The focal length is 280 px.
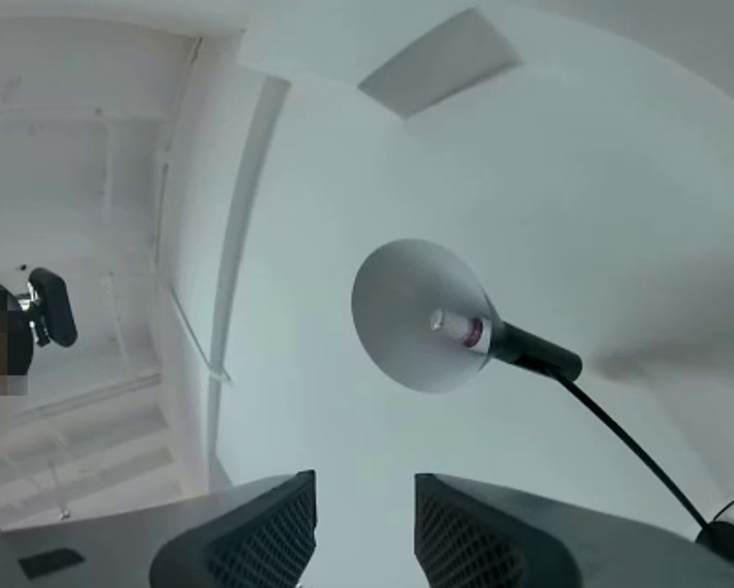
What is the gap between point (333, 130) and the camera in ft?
1.967

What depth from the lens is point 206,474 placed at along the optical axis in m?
1.684

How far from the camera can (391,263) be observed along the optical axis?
0.863 ft

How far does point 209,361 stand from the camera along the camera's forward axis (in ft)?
3.728

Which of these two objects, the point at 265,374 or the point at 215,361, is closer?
the point at 265,374

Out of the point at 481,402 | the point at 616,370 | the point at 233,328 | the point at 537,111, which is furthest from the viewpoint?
the point at 233,328

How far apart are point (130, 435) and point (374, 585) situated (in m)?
3.185

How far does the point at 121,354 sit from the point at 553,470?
2740mm

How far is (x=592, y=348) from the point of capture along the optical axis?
0.322m

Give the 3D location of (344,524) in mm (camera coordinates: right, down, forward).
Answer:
(-74, 750, 730)

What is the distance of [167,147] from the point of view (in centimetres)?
120.4

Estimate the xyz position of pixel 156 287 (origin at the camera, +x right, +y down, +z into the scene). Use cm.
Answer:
(-146.9, -8.0, 168.8)

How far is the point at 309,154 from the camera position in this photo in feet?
2.161

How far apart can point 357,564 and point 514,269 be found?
1.078m

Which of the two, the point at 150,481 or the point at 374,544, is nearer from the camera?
the point at 374,544

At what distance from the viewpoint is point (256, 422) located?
1.033m

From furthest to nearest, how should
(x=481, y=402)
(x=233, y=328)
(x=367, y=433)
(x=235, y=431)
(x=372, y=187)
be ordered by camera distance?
1. (x=235, y=431)
2. (x=233, y=328)
3. (x=367, y=433)
4. (x=372, y=187)
5. (x=481, y=402)

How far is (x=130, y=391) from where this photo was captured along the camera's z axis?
200.8 cm

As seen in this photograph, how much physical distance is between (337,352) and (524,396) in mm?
422

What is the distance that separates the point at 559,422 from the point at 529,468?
10.4cm

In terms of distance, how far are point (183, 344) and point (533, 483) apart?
1.705 m

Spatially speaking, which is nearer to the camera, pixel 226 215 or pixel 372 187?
pixel 372 187

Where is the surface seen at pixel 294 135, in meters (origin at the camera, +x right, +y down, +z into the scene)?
(-0.188, -0.422, 0.690)
